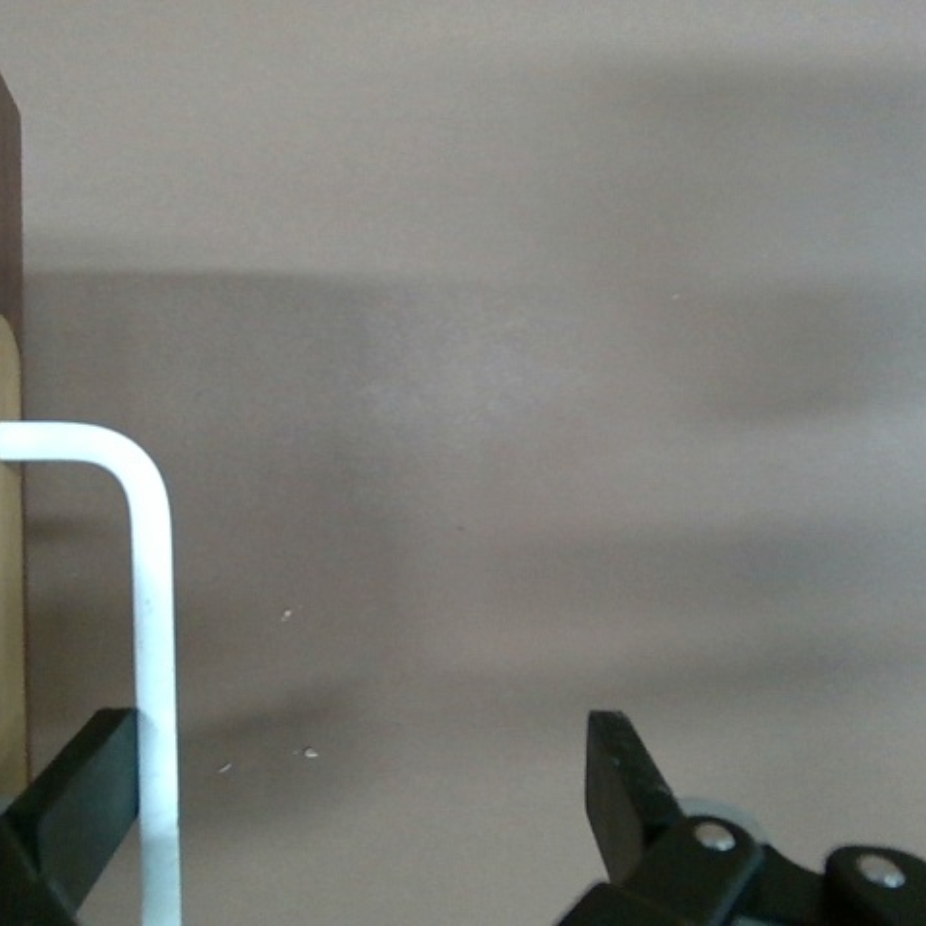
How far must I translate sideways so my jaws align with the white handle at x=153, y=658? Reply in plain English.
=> Roughly 3.8 centimeters left.
